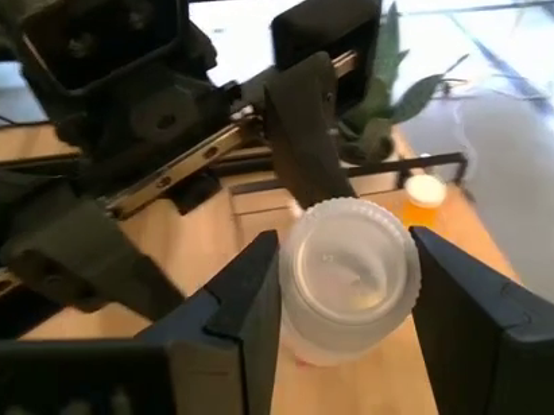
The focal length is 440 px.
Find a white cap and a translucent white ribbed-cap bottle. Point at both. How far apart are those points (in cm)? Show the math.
White cap: pixel (425, 187), depth ≈ 30.7 cm
Translucent white ribbed-cap bottle: pixel (351, 267), depth ≈ 10.2 cm
Difference in the image plane ≈ 7.5 cm
Depth difference = 30.7 - 10.2 = 20.5 cm
Distance = √(difference in the image plane² + depth difference²) = √(7.5² + 20.5²) = 21.8 cm
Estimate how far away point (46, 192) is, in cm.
14.4
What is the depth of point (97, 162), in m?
0.151
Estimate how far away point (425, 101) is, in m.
0.473
